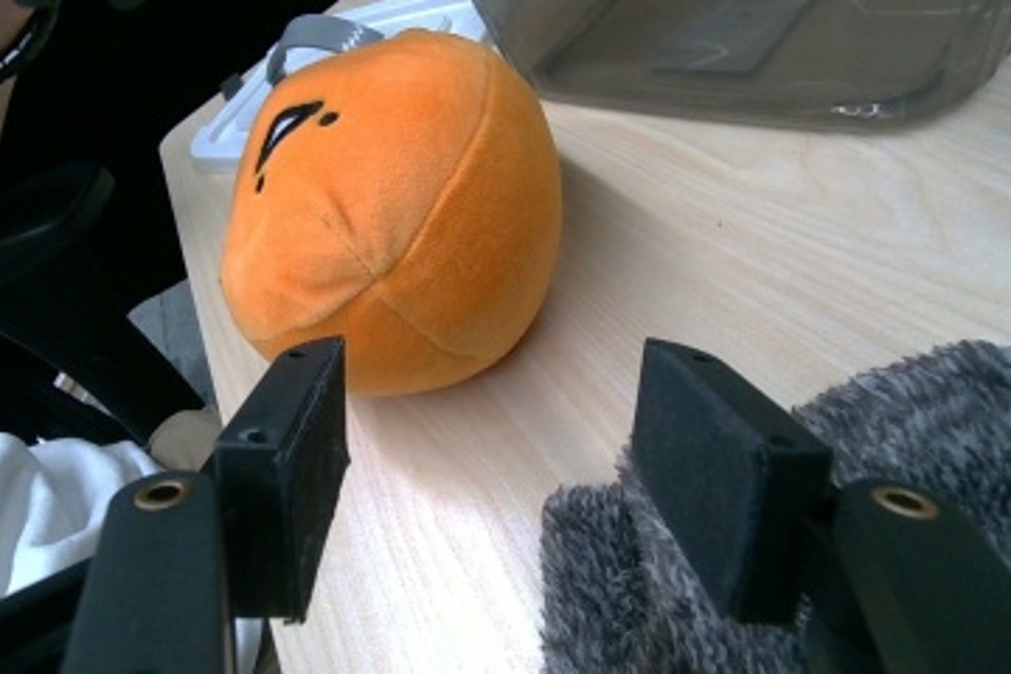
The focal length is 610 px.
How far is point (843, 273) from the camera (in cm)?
18.2
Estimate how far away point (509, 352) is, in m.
0.223
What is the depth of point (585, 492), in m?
0.154
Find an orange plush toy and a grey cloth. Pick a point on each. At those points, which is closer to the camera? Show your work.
Orange plush toy: pixel (400, 197), depth ~ 15.7 cm
Grey cloth: pixel (916, 391), depth ~ 12.8 cm
Depths: 12.8 < 15.7
Answer: grey cloth
